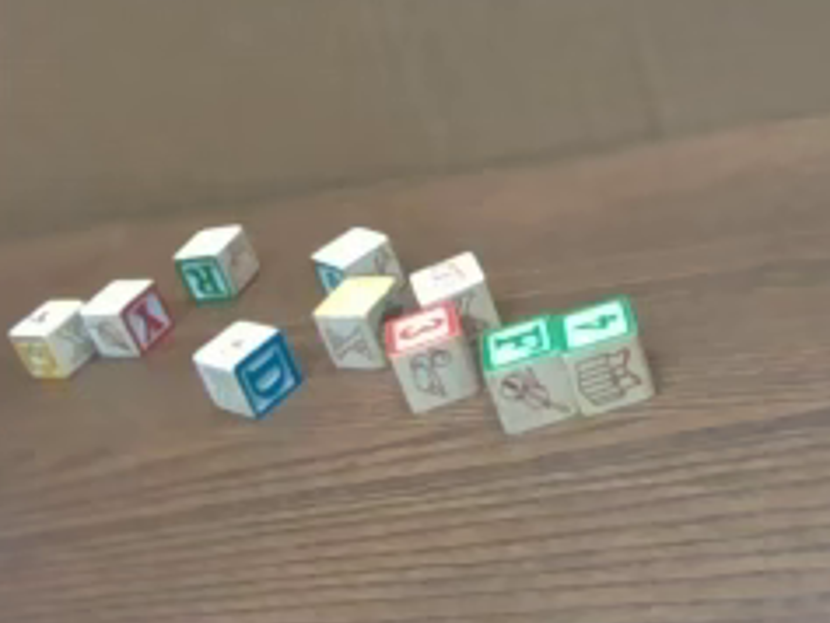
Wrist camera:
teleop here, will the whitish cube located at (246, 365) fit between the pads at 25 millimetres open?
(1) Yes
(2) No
(2) No
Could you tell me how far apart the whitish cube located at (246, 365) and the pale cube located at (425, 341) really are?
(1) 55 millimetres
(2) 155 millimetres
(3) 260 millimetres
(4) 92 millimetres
(4) 92 millimetres
